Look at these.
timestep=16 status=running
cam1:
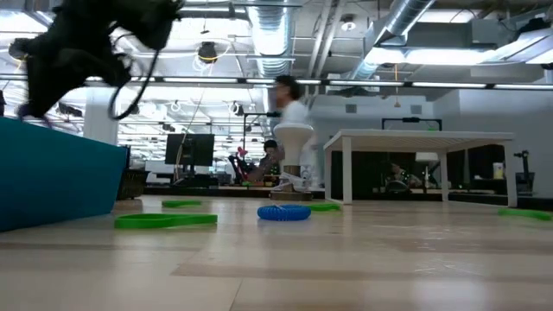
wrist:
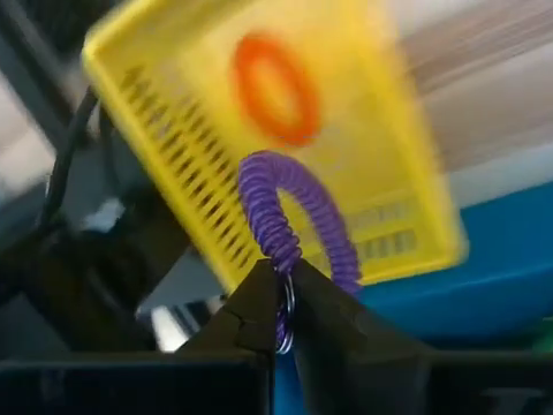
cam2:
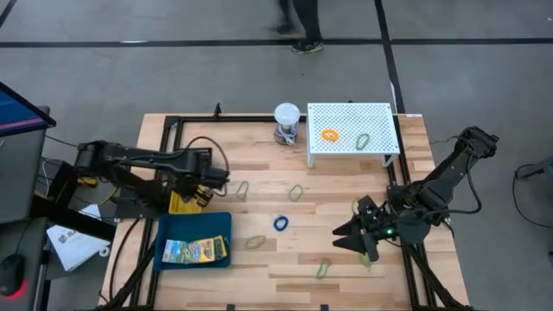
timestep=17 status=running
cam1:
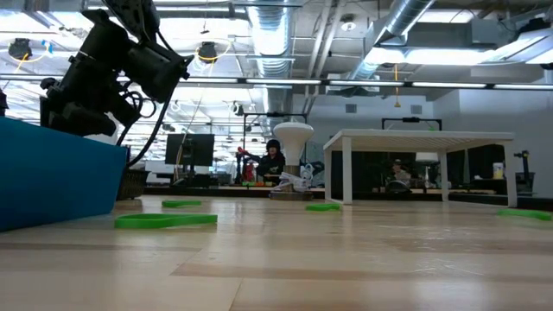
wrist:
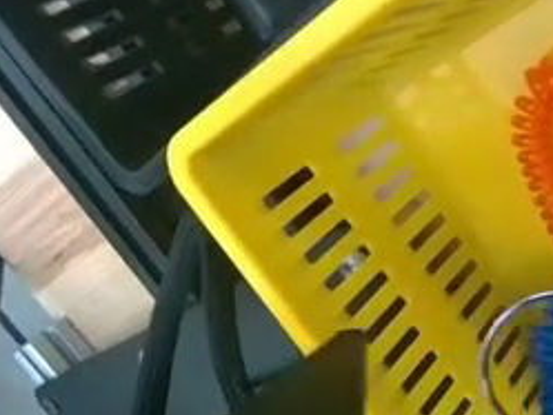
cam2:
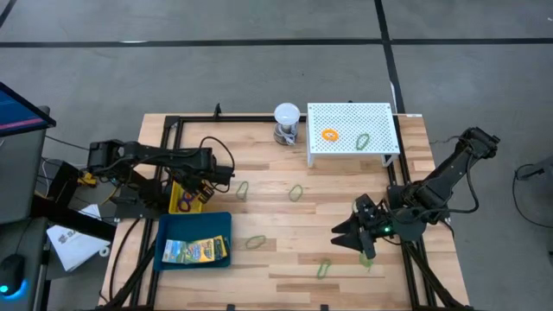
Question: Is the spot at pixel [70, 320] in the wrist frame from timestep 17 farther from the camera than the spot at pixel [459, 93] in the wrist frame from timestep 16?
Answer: Yes.

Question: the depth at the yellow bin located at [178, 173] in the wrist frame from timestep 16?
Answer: ~19.2 cm.

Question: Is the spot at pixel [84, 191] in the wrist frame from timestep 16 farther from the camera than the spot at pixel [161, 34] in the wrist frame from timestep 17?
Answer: Yes.

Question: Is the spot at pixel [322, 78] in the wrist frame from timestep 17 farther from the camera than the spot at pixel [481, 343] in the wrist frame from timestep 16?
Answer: No.

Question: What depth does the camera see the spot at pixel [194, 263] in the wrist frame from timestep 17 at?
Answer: ~21.5 cm.

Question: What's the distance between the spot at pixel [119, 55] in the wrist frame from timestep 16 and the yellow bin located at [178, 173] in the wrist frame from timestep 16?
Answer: ~6.2 cm.

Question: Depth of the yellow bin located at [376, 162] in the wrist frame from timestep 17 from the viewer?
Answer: ~17.1 cm.

